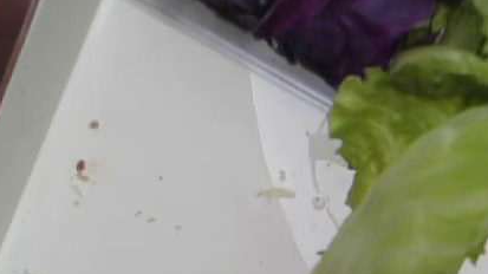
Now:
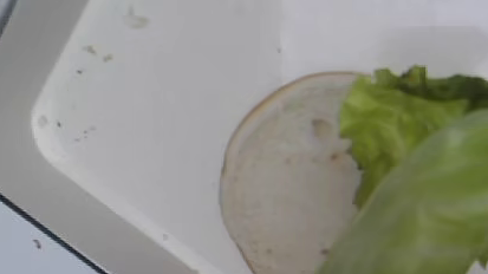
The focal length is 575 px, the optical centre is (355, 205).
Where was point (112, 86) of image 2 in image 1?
out of view
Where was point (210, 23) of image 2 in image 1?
[87, 273]
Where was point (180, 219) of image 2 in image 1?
out of view
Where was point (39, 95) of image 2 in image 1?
out of view
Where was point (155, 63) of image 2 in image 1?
out of view
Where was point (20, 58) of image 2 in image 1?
out of view
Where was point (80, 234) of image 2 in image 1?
out of view
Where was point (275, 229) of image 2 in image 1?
out of view
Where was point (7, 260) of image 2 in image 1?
out of view
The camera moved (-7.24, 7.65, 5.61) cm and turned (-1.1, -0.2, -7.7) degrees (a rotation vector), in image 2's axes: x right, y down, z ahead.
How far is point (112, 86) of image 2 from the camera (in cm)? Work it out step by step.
In image 1: out of view, so can't triangulate
Estimated depth ≈ 22.4 cm
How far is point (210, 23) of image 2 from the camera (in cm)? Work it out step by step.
In image 1: (87, 273)
Lens distortion: small
Without the rotation = (87, 273) rotated by (1.1, 0.2, 7.7) degrees = (84, 226)
Parallax in y = 226 - 23 = 203 px
Pixels from centre = 226 - 205 = 21 px
Depth = (focal length * move down - pixels from centre * move ahead) / parallax = (575 * 7.65 - 21 * 5.61) / 203 = (4398.75 - 117.81) / 203 = 4280.94 / 203 = 21.1 cm
